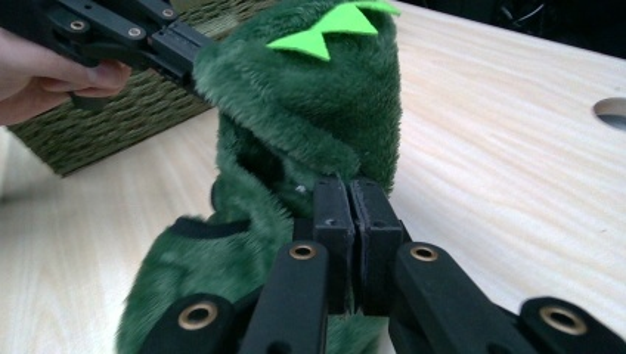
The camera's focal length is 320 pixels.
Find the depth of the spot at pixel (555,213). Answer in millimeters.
213mm
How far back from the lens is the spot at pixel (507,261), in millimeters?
196mm
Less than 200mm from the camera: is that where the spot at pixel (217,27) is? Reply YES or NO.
NO
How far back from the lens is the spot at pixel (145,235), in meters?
0.255m
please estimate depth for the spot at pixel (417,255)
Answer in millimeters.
68mm
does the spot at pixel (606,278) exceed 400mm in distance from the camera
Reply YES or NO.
NO
